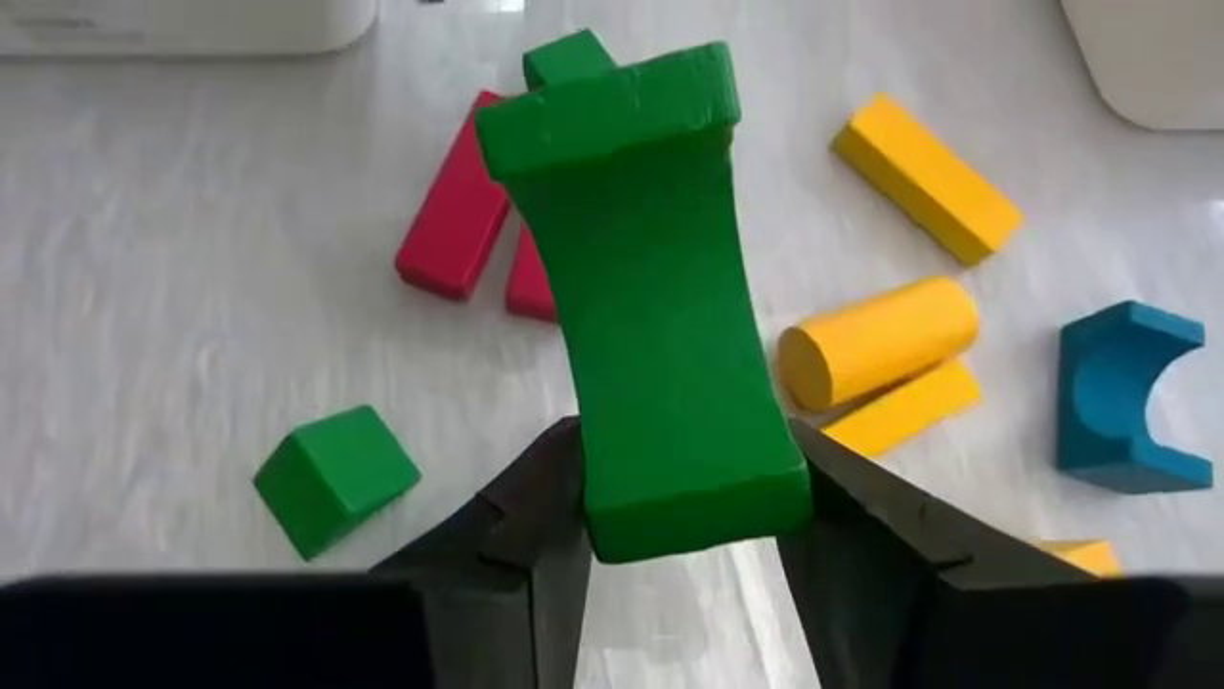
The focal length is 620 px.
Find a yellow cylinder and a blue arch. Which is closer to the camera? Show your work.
Yellow cylinder: pixel (880, 343), depth ≈ 20.1 cm
Blue arch: pixel (1129, 391), depth ≈ 22.7 cm
Depths: 20.1 < 22.7
Closer: yellow cylinder
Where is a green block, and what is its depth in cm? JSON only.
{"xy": [641, 288], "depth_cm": 8.2}
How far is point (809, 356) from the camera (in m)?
0.202
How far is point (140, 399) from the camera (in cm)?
18.9
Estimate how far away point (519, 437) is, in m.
0.202
